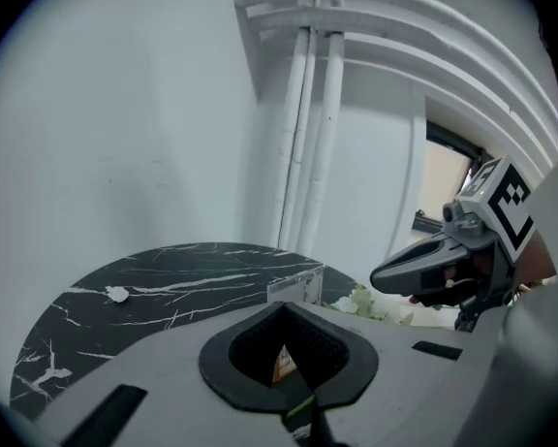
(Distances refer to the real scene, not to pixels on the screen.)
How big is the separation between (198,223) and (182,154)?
29.1 centimetres

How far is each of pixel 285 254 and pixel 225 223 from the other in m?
0.441

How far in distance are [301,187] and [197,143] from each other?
0.503 m

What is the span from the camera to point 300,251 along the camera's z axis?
0.734m

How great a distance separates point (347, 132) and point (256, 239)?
35.23 inches

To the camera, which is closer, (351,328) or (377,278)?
(351,328)

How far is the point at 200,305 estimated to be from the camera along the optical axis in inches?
9.49

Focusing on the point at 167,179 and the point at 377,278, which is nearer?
the point at 377,278

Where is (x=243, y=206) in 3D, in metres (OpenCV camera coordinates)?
(-0.234, -0.117, 0.953)

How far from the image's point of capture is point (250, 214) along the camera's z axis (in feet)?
3.143

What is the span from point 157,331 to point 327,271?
17.90 inches

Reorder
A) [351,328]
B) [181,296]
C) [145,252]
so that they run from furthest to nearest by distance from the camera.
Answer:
[145,252] → [181,296] → [351,328]

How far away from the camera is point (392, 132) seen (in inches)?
26.73

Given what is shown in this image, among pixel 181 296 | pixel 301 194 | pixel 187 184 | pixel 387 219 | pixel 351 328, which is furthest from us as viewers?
pixel 387 219

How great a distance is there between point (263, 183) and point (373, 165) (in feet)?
2.207

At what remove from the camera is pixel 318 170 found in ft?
2.101

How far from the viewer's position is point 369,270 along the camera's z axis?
0.891 m

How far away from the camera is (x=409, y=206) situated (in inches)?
28.16

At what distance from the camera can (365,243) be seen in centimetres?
86.0

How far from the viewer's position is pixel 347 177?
811mm

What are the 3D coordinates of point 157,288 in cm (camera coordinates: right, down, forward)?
(-27.0, 14.1, 25.0)

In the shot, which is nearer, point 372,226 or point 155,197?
point 155,197

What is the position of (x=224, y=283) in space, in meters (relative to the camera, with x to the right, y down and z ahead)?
(-0.131, 0.143, 0.321)
